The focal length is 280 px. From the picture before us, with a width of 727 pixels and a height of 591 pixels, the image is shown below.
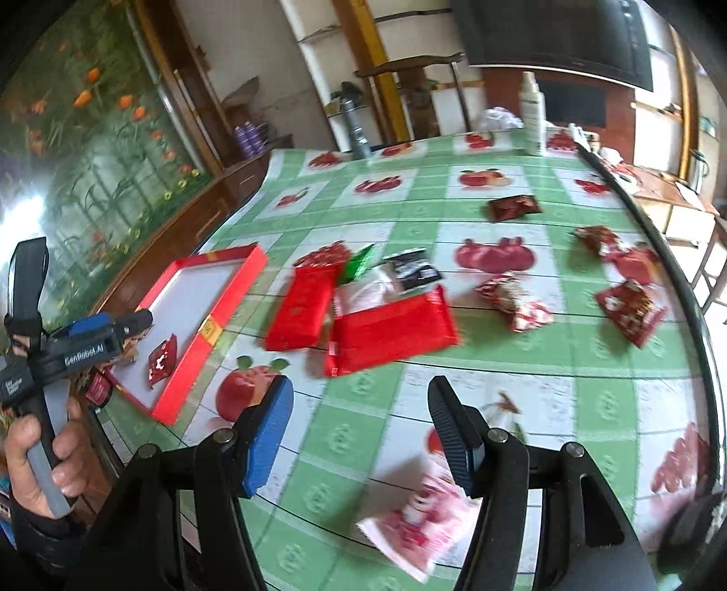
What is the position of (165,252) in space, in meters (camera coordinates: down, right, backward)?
(-0.250, -0.871, -1.017)

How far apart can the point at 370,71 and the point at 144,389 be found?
1259 millimetres

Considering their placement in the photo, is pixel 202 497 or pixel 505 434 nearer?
pixel 202 497

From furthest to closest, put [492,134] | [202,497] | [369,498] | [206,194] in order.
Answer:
[206,194], [492,134], [369,498], [202,497]

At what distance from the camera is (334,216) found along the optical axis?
0.423 metres

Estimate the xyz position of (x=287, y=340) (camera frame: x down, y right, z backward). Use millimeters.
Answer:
(31, -68, -256)

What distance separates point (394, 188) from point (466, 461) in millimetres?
442

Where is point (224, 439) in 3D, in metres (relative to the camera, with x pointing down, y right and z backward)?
(0.039, -0.041, -0.070)

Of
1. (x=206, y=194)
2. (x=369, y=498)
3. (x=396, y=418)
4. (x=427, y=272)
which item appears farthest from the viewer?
(x=206, y=194)

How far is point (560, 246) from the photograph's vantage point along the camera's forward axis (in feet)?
0.798

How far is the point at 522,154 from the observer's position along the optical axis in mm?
424

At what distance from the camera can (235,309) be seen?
1.079ft

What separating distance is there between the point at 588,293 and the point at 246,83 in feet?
6.739

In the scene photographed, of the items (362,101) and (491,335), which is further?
(362,101)

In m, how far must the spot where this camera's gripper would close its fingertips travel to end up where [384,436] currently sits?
0.075

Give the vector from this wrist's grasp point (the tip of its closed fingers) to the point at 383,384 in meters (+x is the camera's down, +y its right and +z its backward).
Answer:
(0.022, 0.017, -0.080)

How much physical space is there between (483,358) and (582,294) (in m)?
0.122

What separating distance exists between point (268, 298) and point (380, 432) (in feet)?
0.707

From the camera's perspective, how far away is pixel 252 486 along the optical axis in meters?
0.061

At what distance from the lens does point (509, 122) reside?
1044 millimetres

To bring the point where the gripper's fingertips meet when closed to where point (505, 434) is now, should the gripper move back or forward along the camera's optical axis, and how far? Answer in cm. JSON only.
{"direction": "back", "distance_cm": 5.8}

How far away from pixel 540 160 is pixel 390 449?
54.0cm

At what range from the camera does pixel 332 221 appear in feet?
1.358

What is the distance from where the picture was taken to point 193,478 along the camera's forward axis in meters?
0.056

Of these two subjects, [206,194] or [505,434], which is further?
[206,194]

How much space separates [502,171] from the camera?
39.1 centimetres

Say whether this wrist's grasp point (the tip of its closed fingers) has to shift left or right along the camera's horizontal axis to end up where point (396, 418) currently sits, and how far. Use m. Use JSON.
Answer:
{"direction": "right", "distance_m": 0.025}
